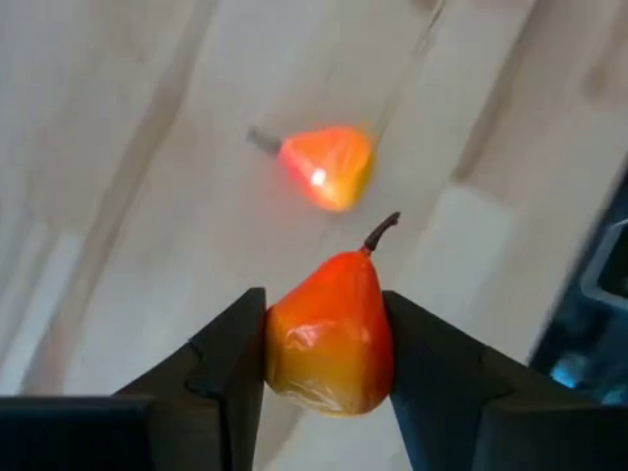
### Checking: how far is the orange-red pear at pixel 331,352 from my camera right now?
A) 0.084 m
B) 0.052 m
A

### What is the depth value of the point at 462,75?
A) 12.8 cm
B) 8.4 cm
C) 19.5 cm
C

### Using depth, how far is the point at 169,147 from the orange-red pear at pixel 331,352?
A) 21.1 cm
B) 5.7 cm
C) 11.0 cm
C

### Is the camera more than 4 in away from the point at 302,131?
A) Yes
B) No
A

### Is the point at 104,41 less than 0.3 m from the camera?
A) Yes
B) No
A

